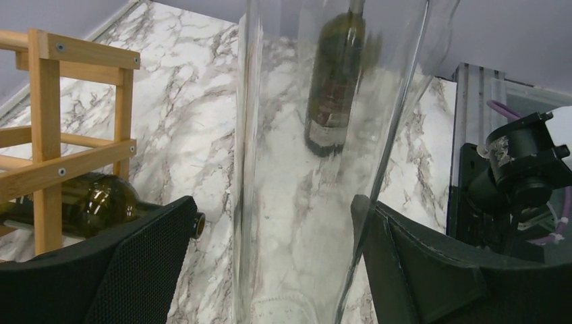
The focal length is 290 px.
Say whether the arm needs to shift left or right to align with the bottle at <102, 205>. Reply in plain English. It's left for the bottle at <102, 205>.
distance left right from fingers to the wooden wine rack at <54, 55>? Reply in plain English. Maybe 7.0 inches to the left.
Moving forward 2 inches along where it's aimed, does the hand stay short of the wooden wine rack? yes
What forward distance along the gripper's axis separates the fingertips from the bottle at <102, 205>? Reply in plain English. Approximately 3.2 inches.
